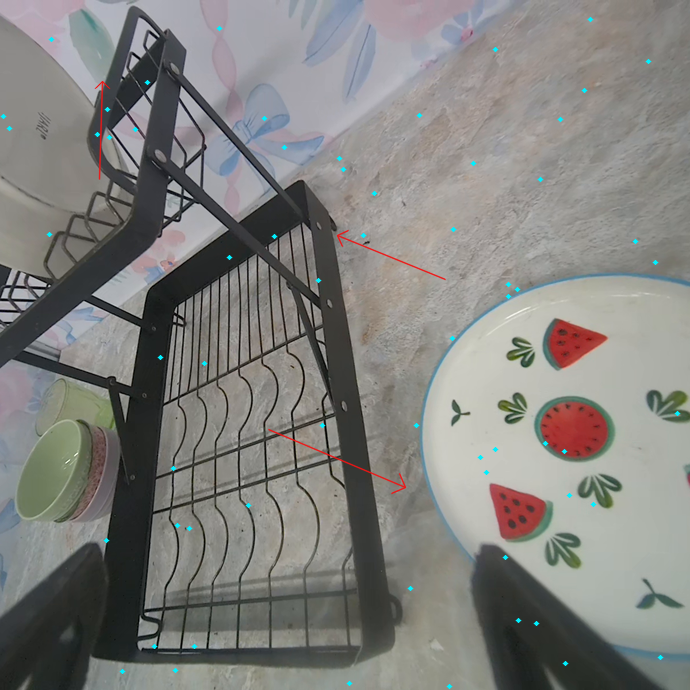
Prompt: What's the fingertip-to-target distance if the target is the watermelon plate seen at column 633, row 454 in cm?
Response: 24.4 centimetres

